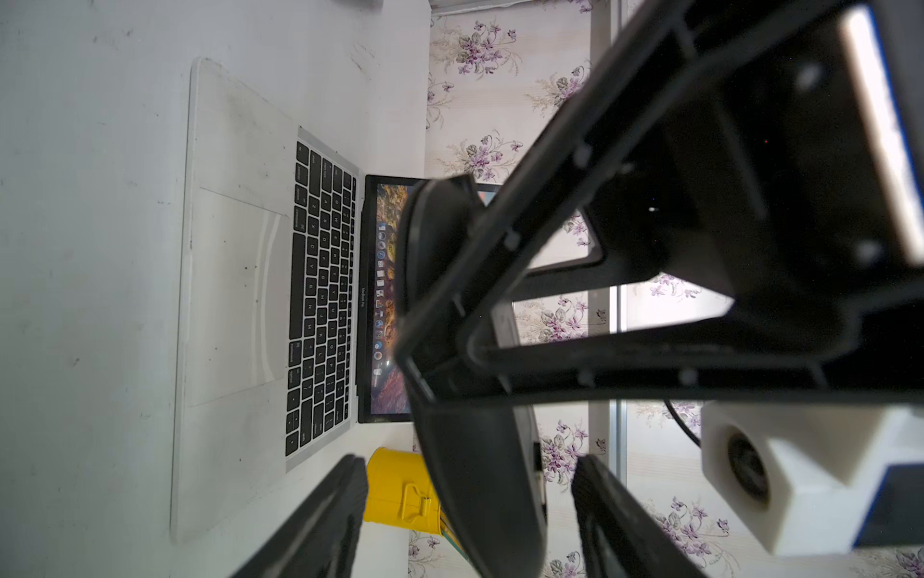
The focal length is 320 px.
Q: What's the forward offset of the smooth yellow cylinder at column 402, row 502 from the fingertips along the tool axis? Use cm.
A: Roughly 20.0 cm
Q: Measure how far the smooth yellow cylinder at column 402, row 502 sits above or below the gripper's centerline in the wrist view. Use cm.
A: Down: 33.8 cm
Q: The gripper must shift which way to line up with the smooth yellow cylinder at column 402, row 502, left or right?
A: Left
